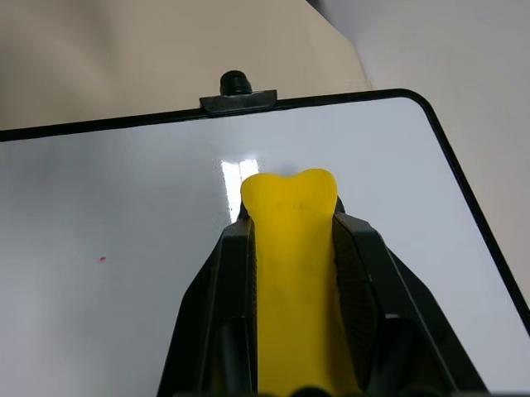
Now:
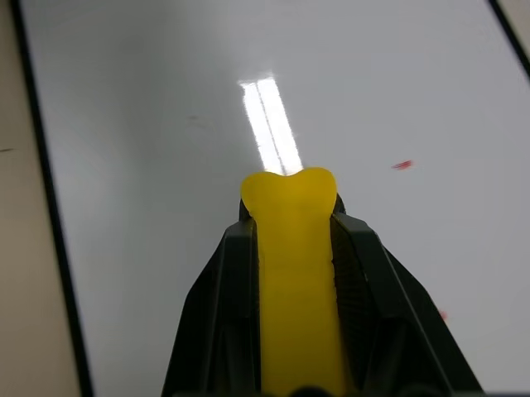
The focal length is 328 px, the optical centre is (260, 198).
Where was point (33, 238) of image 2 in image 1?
out of view
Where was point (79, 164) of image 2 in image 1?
out of view
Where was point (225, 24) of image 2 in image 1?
hidden
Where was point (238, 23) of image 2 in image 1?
hidden
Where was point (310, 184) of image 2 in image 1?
moved
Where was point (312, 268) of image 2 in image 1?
moved
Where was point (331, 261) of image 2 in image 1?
on the gripper
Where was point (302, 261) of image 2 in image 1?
moved
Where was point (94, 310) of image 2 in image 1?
out of view
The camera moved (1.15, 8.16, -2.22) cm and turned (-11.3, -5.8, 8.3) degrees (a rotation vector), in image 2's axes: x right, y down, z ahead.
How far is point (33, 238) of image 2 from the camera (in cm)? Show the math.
Same point in image 1: out of view, so can't triangulate
Depth by eye ~ 12.2 cm
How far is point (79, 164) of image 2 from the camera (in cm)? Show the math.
Same point in image 1: out of view, so can't triangulate
Depth by eye ~ 12.8 cm
